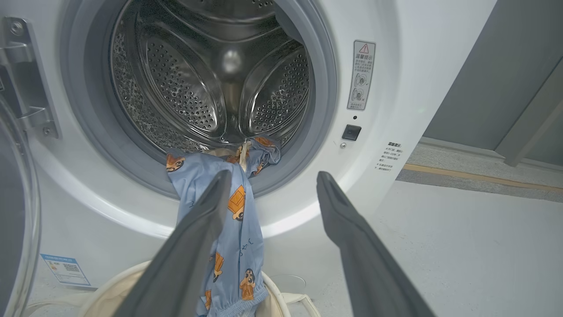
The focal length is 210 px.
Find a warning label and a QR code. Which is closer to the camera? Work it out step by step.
Warning label: pixel (363, 74), depth ≈ 27.1 cm
QR code: pixel (71, 268), depth ≈ 38.5 cm
Comparison: 27.1 < 38.5
Closer: warning label
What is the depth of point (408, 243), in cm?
82.7
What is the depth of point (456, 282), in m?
0.711
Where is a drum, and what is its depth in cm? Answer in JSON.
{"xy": [219, 79], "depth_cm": 58.0}
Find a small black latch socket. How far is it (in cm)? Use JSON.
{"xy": [352, 131], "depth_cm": 31.4}
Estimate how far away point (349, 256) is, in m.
0.073
